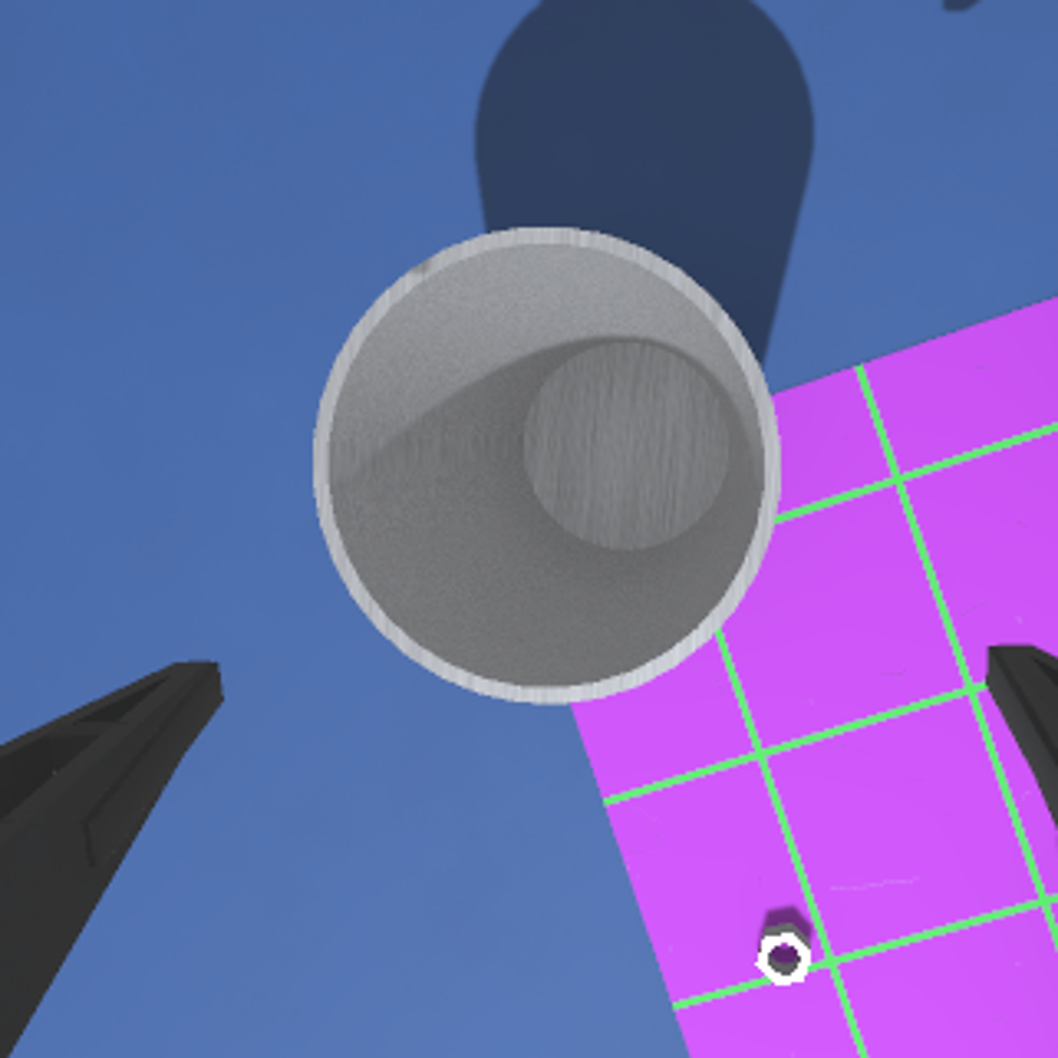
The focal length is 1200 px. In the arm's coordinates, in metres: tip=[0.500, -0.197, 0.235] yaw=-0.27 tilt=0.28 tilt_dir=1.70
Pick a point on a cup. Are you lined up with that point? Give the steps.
Cup: pixel (545, 466)
Going straight down, the gripper lands at: (702, 542)
Offset right in the picture ≈ -0.046 m
Offset up in the picture ≈ 0.017 m
Picture right, in the arm's axes = (cos(yaw), sin(yaw)) = (cos(-0.27), sin(-0.27)) = (0.964, -0.267)
Picture up, in the arm's axes = (-sin(yaw), cos(yaw)) = (0.267, 0.964)
Move = offset right · picture right + offset up · picture up = -0.046 · (0.964, -0.267) + 0.017 · (0.267, 0.964) = (-0.040, 0.029) m
New position = tip + move = (0.500, -0.197) + (-0.040, 0.029) = (0.460, -0.168) m
Length of the move = √((-0.040)² + 0.029²) = 0.049 m
Lined up (within 0.02 m)? 0.049 ≥ 0.02, so no
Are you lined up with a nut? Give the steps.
Nut: pixel (782, 970)
Going straight down, the gripper lands at: (702, 542)
Offset right in the picture ≈ 0.016 m
Offset up in the picture ≈ -0.119 m
Picture right, in the arm's axes = (cos(yaw), sin(yaw)) = (cos(-0.27), sin(-0.27)) = (0.964, -0.267)
Picture up, in the arm's axes = (-sin(yaw), cos(yaw)) = (0.267, 0.964)
Move = offset right · picture right + offset up · picture up = 0.016 · (0.964, -0.267) + (-0.119) · (0.267, 0.964) = (-0.016, -0.119) m
New position = tip + move = (0.500, -0.197) + (-0.016, -0.119) = (0.484, -0.316) m
Length of the move = √((-0.016)² + (-0.119)²) = 0.120 m
Lined up (within 0.02 m)? 0.120 ≥ 0.02, so no
